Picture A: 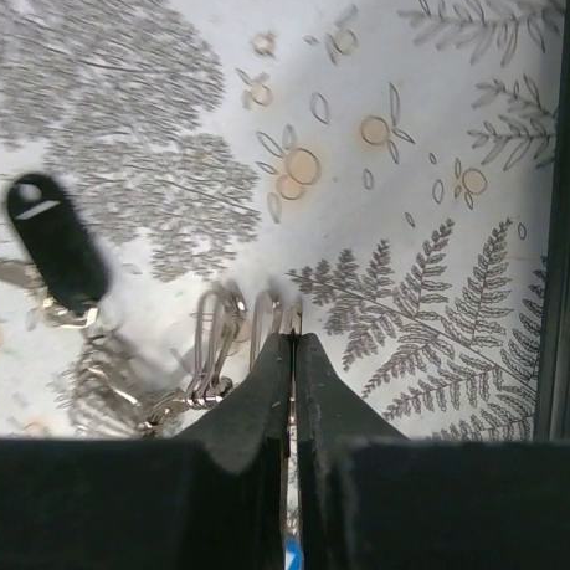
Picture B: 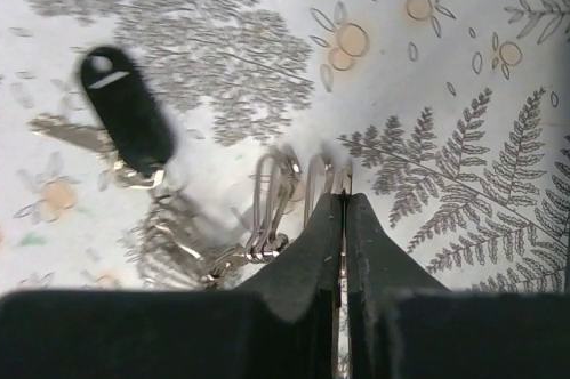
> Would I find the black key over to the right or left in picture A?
Left
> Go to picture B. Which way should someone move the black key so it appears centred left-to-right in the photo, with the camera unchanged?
Right
